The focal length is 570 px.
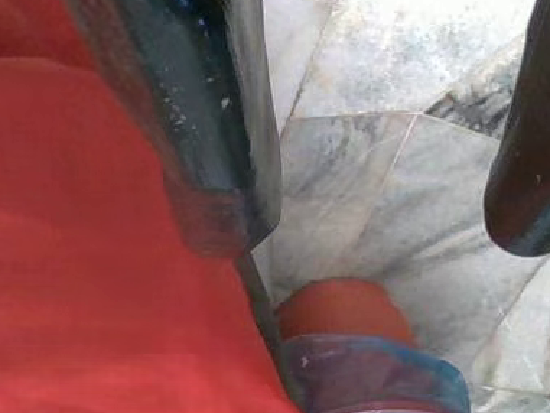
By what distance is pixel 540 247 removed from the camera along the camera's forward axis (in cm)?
8.8

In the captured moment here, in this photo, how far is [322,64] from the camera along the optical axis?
2.120ft

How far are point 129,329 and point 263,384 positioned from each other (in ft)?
0.223

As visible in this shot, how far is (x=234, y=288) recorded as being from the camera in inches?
12.38

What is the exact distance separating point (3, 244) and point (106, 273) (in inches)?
1.68

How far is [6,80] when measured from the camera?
318mm

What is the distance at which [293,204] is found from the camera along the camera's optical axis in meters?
0.751

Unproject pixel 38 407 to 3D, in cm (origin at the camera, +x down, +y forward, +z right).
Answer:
(7.4, 21.5, -8.7)

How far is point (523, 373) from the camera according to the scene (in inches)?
37.25

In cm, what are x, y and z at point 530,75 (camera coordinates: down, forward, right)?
(-2.0, 8.3, 3.8)

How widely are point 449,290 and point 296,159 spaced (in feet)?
1.077

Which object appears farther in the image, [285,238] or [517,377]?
[517,377]

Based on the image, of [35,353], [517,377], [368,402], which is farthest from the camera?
[517,377]

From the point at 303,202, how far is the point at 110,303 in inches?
20.11

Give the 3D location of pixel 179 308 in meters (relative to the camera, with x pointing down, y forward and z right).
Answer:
(0.048, 0.270, -0.044)

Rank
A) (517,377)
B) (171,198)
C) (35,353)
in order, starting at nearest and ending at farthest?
(171,198) → (35,353) → (517,377)

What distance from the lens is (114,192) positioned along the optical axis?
304 millimetres

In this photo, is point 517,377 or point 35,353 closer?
point 35,353

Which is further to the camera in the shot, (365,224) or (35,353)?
(365,224)

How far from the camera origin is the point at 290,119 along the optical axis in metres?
0.682

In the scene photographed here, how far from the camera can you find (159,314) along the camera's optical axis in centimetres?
26.2

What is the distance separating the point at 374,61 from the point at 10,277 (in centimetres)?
49.8

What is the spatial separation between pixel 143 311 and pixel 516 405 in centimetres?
94.6
